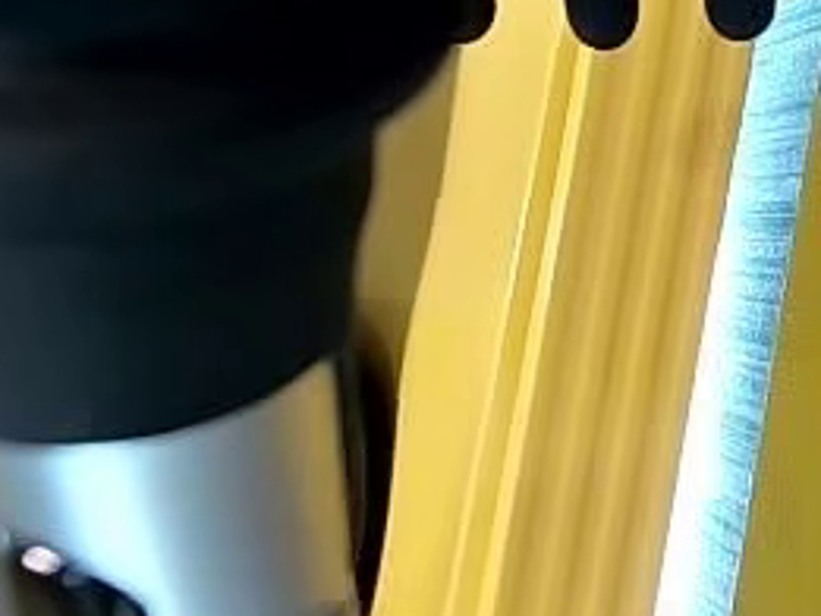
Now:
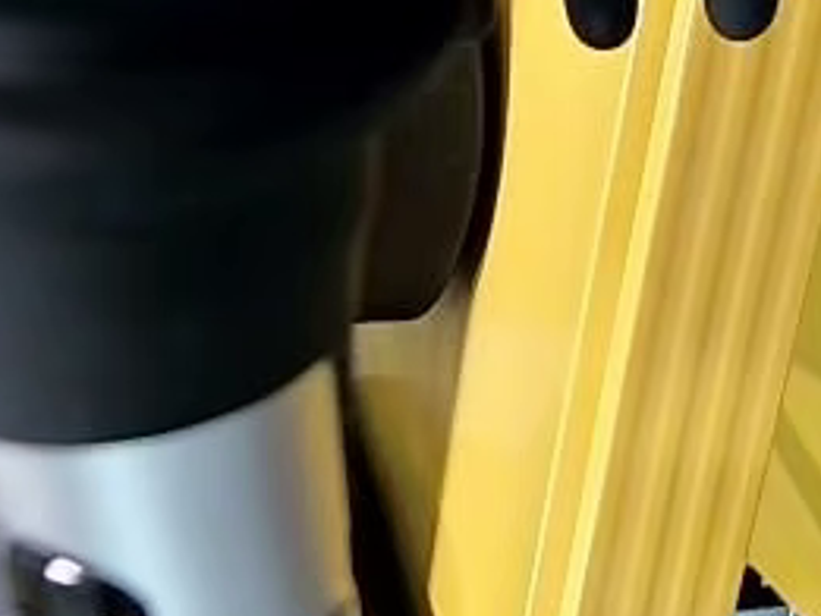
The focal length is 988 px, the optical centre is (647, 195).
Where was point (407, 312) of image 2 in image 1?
out of view
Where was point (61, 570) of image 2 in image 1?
on the gripper
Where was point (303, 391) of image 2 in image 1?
on the gripper
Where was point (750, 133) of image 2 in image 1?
[572, 540]
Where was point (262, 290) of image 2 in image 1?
on the gripper
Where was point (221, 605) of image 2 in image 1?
on the gripper
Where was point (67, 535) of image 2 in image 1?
on the gripper
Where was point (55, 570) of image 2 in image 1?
on the gripper
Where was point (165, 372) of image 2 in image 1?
on the gripper
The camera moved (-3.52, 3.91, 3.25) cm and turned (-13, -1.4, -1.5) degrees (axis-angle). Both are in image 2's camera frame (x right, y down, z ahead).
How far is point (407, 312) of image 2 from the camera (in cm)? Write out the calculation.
Same point in image 1: out of view, so can't triangulate
Depth ~ 30.1 cm
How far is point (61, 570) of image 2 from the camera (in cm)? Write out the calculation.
Same point in image 1: it moves with the camera, so can't triangulate
Depth ~ 7.6 cm
